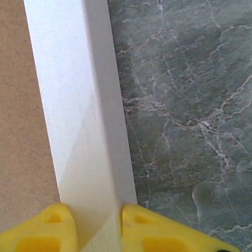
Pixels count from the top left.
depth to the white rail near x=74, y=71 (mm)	80
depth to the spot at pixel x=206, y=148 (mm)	101
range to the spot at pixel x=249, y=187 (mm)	100
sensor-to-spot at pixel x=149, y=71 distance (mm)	99
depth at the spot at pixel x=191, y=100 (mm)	98
